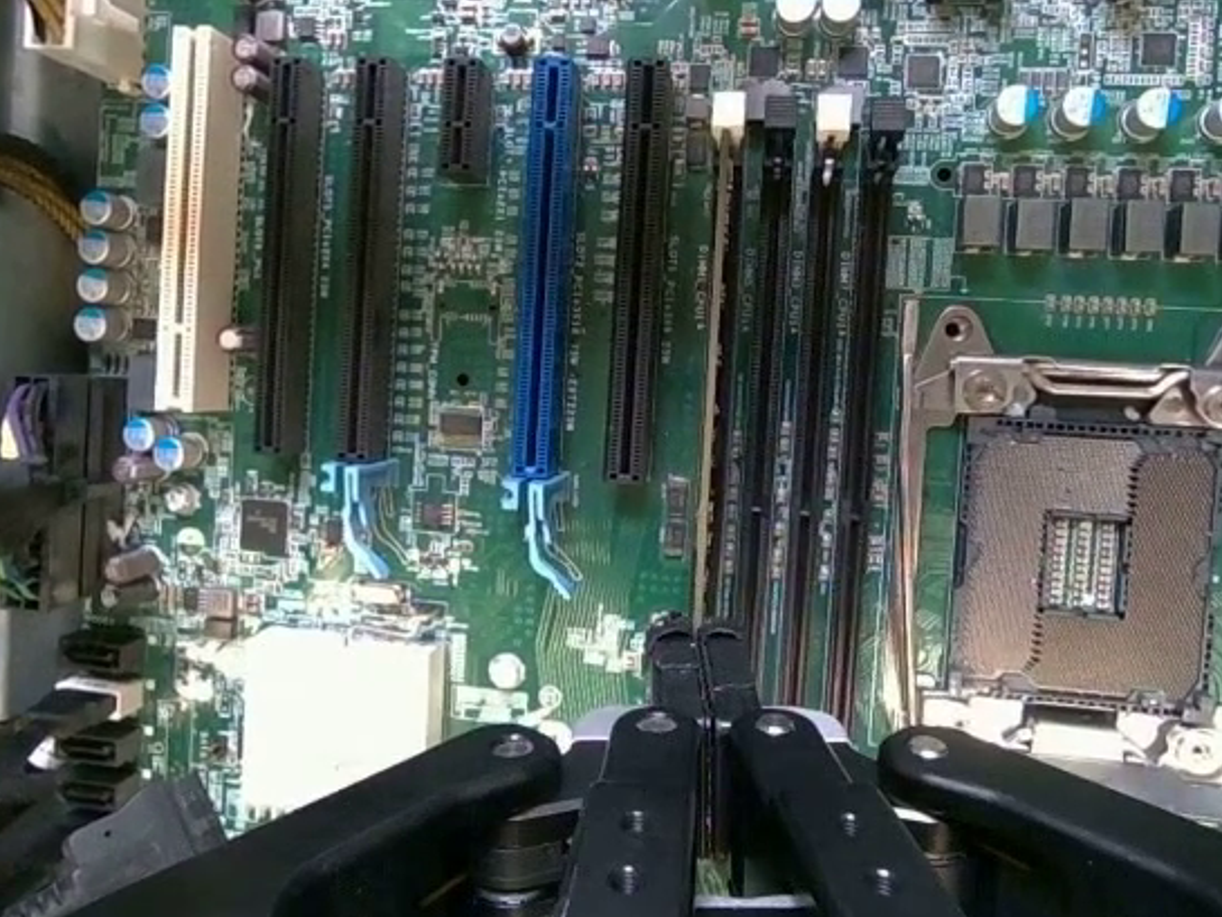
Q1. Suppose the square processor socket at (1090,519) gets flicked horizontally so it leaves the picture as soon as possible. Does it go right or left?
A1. right

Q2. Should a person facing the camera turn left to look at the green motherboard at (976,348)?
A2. yes

